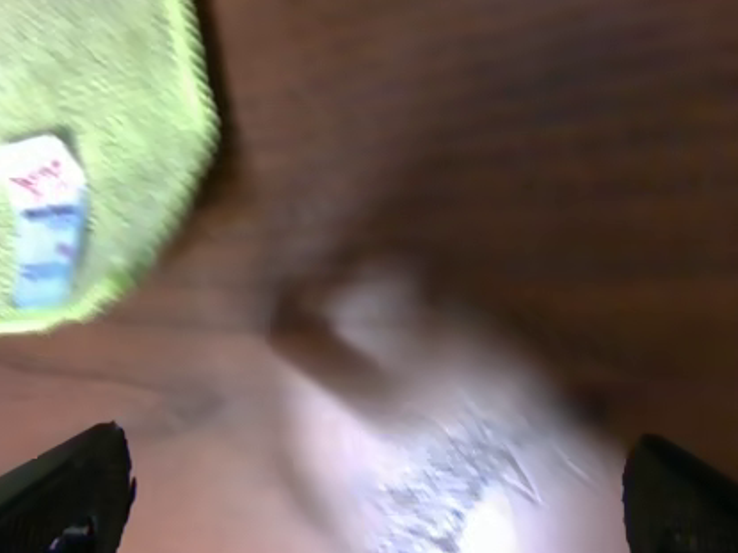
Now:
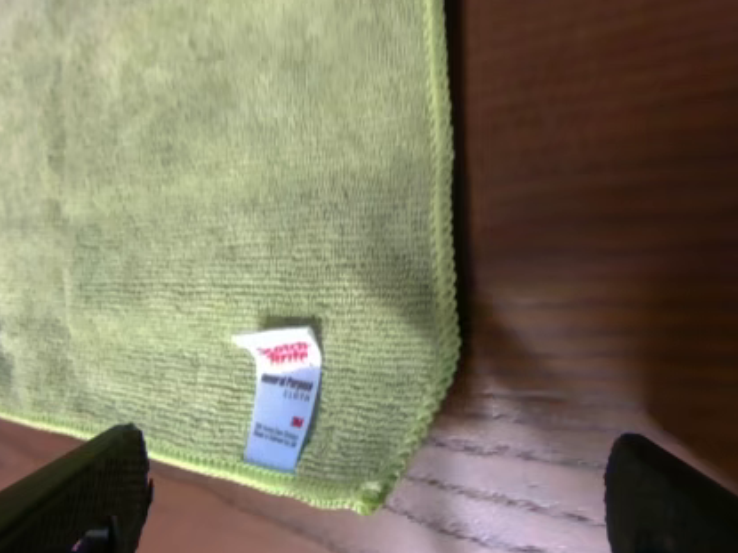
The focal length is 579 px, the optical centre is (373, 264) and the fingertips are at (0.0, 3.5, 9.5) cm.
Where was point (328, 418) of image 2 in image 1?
[94, 236]
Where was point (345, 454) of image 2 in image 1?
[107, 260]
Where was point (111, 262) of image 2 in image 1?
out of view
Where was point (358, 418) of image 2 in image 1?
[122, 224]
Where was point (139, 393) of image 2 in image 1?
out of view
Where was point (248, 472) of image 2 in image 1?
[19, 317]
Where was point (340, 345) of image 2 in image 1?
[97, 154]
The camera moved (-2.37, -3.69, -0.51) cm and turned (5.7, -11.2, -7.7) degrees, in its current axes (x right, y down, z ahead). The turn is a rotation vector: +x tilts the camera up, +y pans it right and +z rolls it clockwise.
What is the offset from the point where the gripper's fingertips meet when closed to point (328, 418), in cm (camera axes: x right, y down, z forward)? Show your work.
Same point in image 1: (94, 236)
Lens distortion: small
Without the rotation = (94, 236) rotated by (-5.7, 11.2, 7.7) degrees = (225, 266)
Shift in y = 266 - 418 = -152 px
Pixels from centre = 266 - 264 = 2 px
Depth = (focal length * move down - pixels from centre * move ahead) / shift = (579 * (-3.69) - 2 * (-0.51)) / (-152) = (-2136.51 - (-1.02)) / (-152) = -2135.49 / (-152) = 14.0 cm
Right of the camera = (x - centre x) * depth / focal length = (328 - 373) * 14.0 / 579 = -1.1 cm
Down from the camera = (y - centre y) * depth / focal length = (418 - 264) * 14.0 / 579 = 3.7 cm
Offset = (right, down, depth) - fingertips = (-1.1, 3.7, 14.0) - (0.0, 3.5, 9.5) = (-1.1, 0.2, 4.5) cm
Is that point where the fingertips would close? no
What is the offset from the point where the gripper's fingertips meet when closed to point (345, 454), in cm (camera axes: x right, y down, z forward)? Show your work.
Same point in image 1: (107, 260)
Lens distortion: small
Without the rotation = (107, 260) rotated by (-5.7, 11.2, 7.7) degrees = (233, 290)
Shift in y = 290 - 454 = -164 px
Pixels from centre = 290 - 264 = 26 px
Depth = (focal length * move down - pixels from centre * move ahead) / shift = (579 * (-3.69) - 26 * (-0.51)) / (-164) = (-2136.51 - (-13.26)) / (-164) = -2123.25 / (-164) = 12.9 cm
Right of the camera = (x - centre x) * depth / focal length = (345 - 373) * 12.9 / 579 = -0.6 cm
Down from the camera = (y - centre y) * depth / focal length = (454 - 264) * 12.9 / 579 = 4.2 cm
Offset = (right, down, depth) - fingertips = (-0.6, 4.2, 12.9) - (0.0, 3.5, 9.5) = (-0.6, 0.7, 3.4) cm
Is that point where the fingertips would close? no
